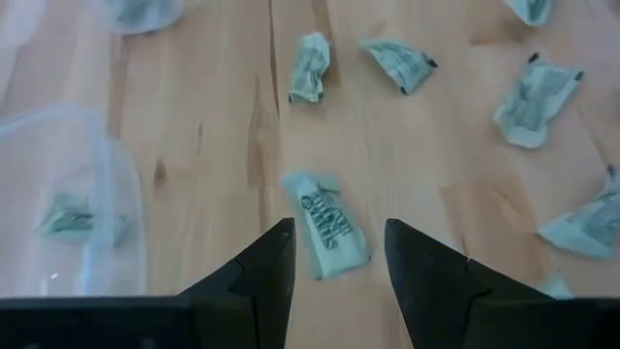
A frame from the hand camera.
<question>To get the green packet at [334, 237] straight ahead of the gripper, up or down in its camera view?
1: down
2: up</question>
<answer>1</answer>
<question>how far ahead along the gripper direction is the green packet at [334, 237]
1: 10.0 cm
2: 5.3 cm</question>
<answer>2</answer>
